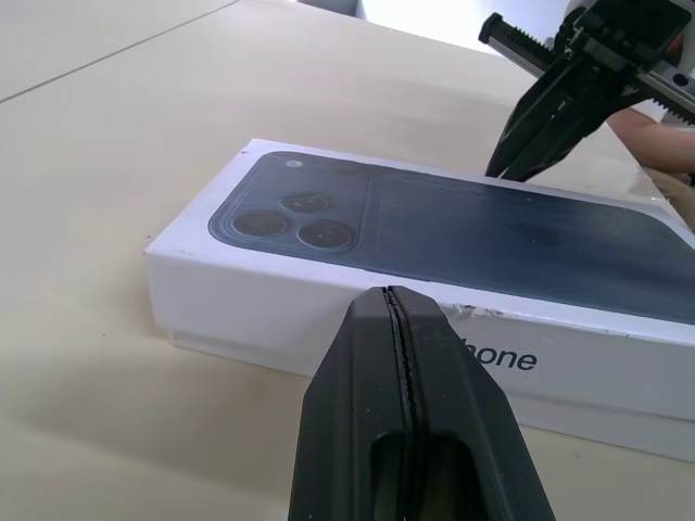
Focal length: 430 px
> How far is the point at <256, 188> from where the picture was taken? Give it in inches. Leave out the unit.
6
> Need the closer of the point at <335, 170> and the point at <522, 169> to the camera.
point at <335, 170>
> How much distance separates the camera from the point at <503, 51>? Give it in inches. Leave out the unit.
9
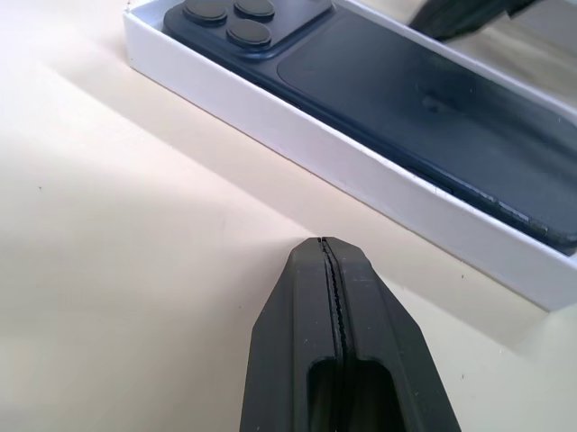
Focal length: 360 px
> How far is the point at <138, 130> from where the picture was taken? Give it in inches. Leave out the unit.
5
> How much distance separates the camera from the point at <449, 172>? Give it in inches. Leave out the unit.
4
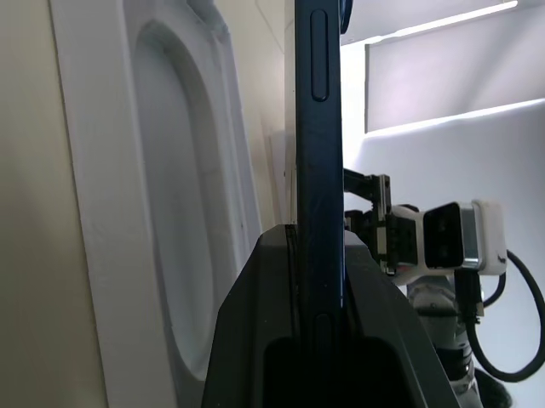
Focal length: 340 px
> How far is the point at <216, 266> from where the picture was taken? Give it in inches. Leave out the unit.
7
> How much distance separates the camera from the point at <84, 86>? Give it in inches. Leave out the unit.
4
